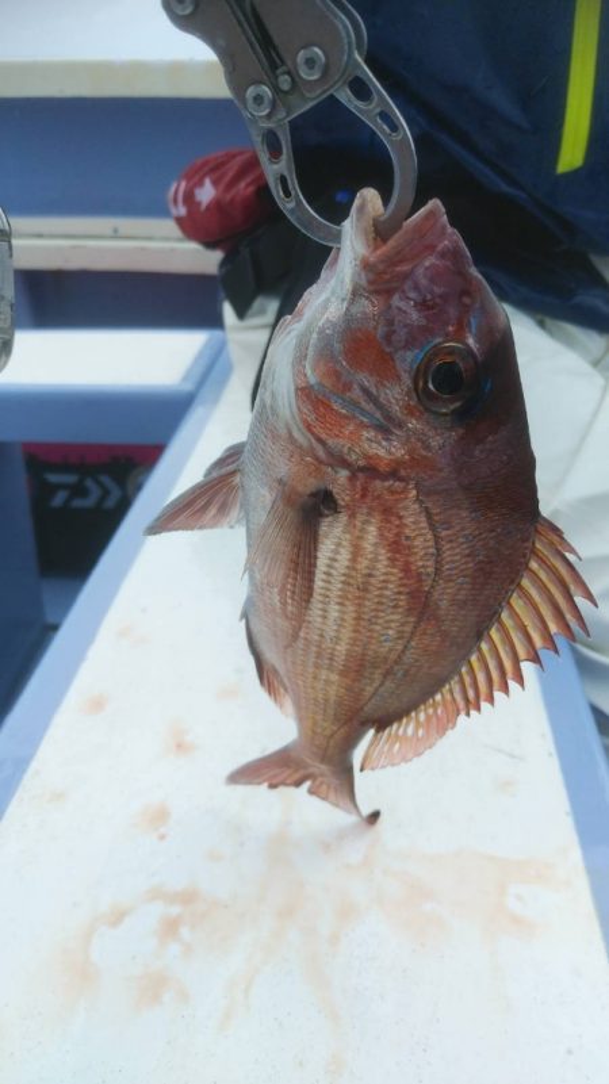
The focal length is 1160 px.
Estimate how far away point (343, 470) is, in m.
0.43
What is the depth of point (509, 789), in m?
0.57
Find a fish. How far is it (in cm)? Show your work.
Location: (387, 509)
Endpoints: (371, 818), (376, 195)
Size in pixels = sqrt((376 - 371)**2 + (818 - 195)**2) = 623 px
Physical size ~ 23.5 cm
Depth = focal length * physical size / size in pixels = 1160 * 23.5 / 623 = 43.8 cm
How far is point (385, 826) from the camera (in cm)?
55.4
